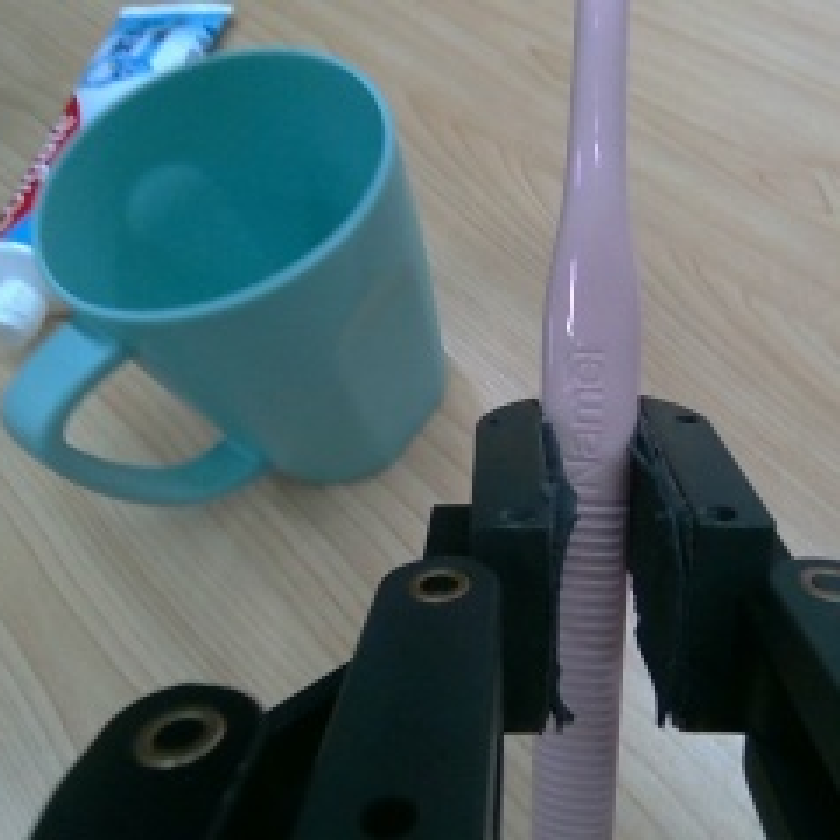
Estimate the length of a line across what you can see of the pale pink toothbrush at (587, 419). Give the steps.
True span ≈ 1.2 cm
Edge pixels: (545, 419), (636, 421)
Span in pixels = √((636 - 545)² + (421 - 419)²) = 91 px
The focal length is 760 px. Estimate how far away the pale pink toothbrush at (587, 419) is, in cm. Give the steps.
Distance from the camera = focal length · true span / span in pixels = 760 · 1.2 / 91 = 10.0 cm
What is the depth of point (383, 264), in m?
0.177
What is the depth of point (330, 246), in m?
0.158
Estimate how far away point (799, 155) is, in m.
0.293
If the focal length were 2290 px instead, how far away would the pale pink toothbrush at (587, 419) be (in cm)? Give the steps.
Distance from the camera = focal length · true span / span in pixels = 2290 · 1.2 / 91 = 30.2 cm
